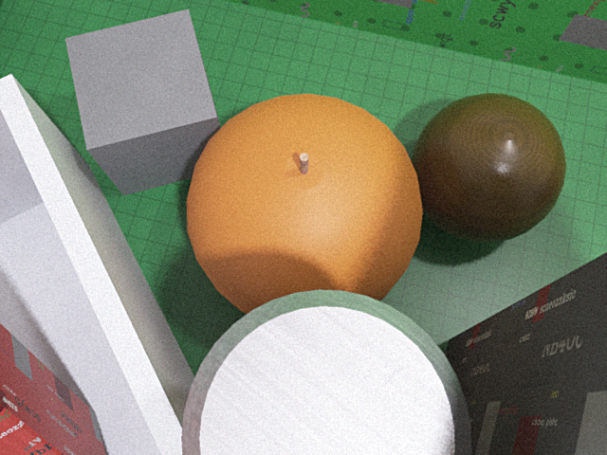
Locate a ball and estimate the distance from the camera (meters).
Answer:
[488, 167], 0.211 meters

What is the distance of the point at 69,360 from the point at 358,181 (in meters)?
0.137

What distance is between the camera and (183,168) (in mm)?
256

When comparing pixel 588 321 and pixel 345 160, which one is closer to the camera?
pixel 588 321

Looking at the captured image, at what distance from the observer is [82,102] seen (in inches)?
8.89

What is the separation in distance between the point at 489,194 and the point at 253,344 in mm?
127

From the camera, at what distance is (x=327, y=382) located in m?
0.113

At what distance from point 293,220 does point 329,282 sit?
0.89 inches

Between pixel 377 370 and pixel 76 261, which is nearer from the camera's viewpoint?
pixel 377 370

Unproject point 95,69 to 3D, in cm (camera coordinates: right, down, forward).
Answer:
(-7.7, -5.8, 23.0)

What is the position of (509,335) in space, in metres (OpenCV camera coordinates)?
(0.054, 0.028, 0.164)

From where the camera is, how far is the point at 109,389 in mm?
239

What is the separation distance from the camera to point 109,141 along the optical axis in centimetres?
22.1

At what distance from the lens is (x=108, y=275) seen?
0.588 feet

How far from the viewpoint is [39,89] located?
0.921 feet

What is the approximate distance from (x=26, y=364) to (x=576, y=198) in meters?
0.222

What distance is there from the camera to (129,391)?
239 mm

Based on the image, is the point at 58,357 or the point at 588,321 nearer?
the point at 588,321
